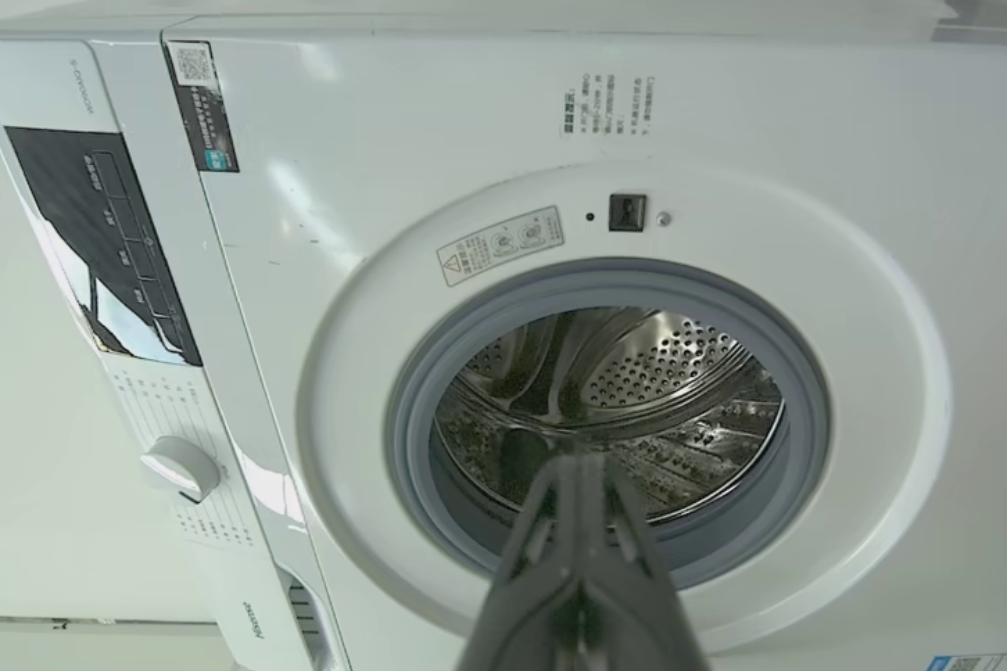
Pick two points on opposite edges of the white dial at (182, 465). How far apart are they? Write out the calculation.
Physical size ≈ 5.3 cm
Edges: (157, 442), (211, 492)
Size in the image = √((211 − 157)² + (492 − 442)²) = 74 px
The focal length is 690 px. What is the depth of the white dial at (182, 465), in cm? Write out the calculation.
Distance from the camera = focal length × physical size ÷ size in the image = 690 × 5.3 ÷ 74 = 49.4 cm
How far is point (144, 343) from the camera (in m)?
0.464
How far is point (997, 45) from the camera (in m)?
0.343
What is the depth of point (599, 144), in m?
0.371
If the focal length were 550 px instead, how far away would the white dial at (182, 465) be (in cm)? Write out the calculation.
Distance from the camera = focal length × physical size ÷ size in the image = 550 × 5.3 ÷ 74 = 39.4 cm
